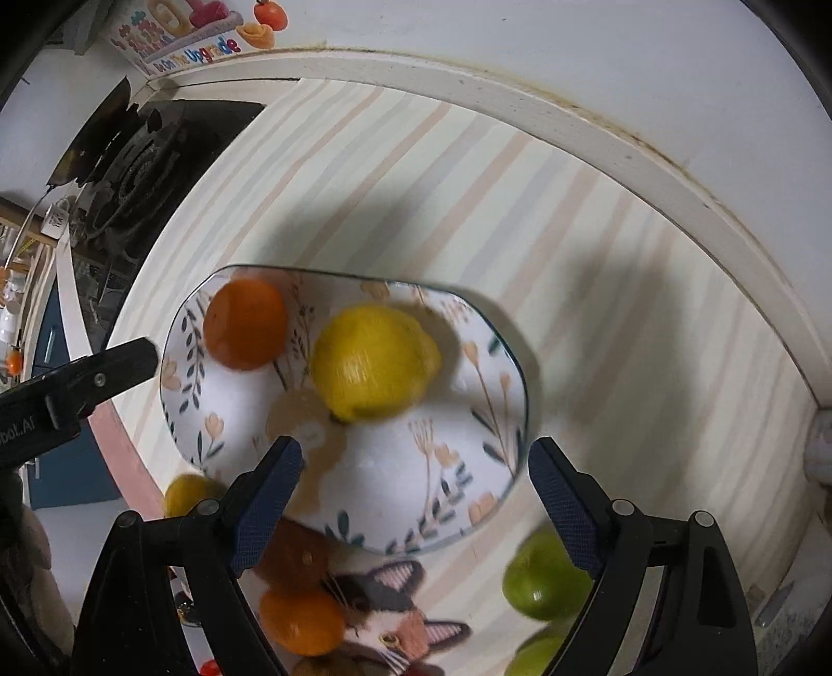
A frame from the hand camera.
Between the yellow lemon and the cat-pattern knitted cloth, the one more in the foreground is the yellow lemon.
The span of the yellow lemon from edge to edge is 62 millimetres.
The cat-pattern knitted cloth @ (395, 614) and the yellow lemon @ (372, 362) sit about 192 millimetres from each other.
